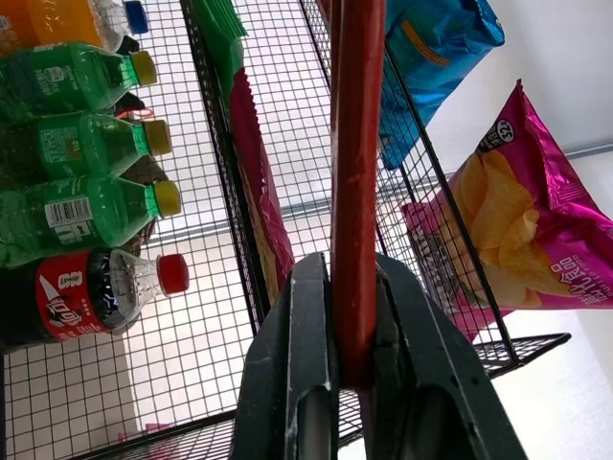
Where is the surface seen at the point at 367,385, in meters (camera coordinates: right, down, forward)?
(0.011, 0.028, 0.067)

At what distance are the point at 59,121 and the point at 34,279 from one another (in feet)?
0.419

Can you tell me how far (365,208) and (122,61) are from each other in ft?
1.080

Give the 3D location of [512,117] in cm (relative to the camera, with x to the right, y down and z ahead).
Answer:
(10.6, -5.6, 19.1)

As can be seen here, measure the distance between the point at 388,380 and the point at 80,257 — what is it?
0.256 meters

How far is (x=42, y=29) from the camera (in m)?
0.314

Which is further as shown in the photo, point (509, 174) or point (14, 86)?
point (14, 86)

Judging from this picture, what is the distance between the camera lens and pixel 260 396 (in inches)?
2.33

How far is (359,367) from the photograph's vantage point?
0.066 meters

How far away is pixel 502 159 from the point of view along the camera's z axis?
0.644 feet

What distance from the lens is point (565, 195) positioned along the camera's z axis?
18.1 centimetres

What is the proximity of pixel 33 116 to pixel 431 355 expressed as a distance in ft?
1.156

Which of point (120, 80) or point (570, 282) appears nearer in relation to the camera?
point (570, 282)

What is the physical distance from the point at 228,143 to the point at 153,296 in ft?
0.528

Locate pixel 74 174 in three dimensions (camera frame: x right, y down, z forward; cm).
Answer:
(-18.0, -4.1, 29.1)

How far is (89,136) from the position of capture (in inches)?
11.55

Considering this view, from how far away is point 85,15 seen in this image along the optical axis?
1.070 ft

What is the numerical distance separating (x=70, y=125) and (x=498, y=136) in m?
0.301

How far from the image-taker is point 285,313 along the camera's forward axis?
0.237 feet

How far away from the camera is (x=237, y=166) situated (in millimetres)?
158

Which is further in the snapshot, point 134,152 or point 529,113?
point 134,152
